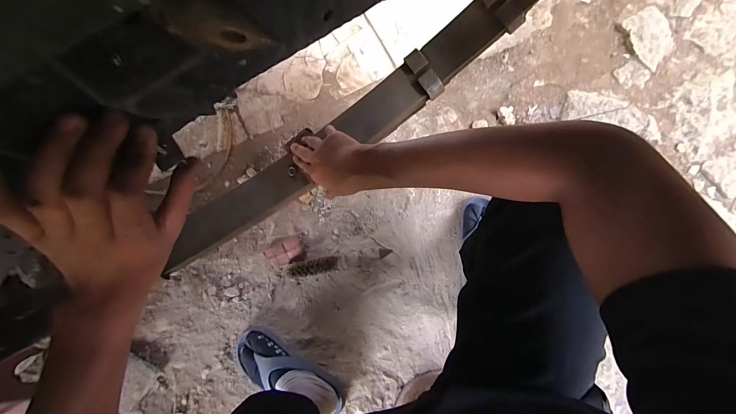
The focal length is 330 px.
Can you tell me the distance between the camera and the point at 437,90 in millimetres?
491

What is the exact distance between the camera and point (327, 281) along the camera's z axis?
2.382 ft

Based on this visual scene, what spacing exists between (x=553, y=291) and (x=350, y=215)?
1.597 feet

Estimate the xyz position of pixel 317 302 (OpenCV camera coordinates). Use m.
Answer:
(-0.111, 0.209, 0.719)

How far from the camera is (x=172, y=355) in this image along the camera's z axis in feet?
2.265

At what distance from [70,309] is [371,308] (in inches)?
21.60

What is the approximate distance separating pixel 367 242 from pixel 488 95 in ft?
1.572

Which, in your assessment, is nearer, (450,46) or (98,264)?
(98,264)

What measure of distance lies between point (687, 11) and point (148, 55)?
1.213 m

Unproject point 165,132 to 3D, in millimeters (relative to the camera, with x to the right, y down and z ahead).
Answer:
(-136, -50, 221)

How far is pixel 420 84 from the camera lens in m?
0.495

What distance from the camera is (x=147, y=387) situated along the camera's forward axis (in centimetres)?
65.6

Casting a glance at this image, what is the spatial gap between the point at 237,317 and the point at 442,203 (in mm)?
519

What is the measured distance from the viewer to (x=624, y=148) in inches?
9.36

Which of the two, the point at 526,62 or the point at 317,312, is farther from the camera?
the point at 526,62

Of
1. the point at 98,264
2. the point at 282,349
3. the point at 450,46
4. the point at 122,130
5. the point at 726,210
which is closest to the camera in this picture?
the point at 122,130

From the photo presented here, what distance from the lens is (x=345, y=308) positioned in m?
0.721

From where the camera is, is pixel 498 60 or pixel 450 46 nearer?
pixel 450 46

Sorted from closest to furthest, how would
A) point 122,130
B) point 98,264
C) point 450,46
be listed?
1. point 122,130
2. point 98,264
3. point 450,46

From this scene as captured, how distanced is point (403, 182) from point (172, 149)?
0.211 meters

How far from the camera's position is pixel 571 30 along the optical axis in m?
0.857

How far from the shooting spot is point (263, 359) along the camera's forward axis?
637 mm

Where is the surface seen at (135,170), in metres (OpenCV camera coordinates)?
(-0.142, -0.022, 0.200)
